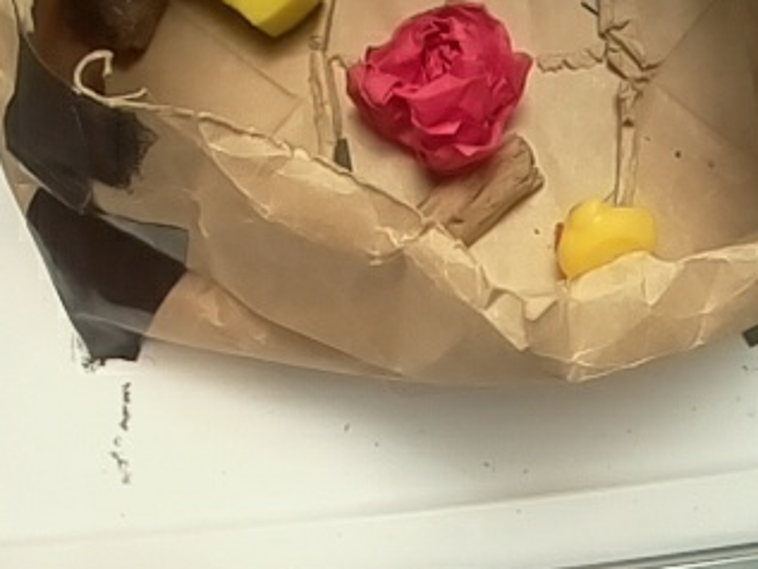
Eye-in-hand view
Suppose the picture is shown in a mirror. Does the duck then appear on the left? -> yes
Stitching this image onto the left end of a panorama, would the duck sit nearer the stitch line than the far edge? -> yes
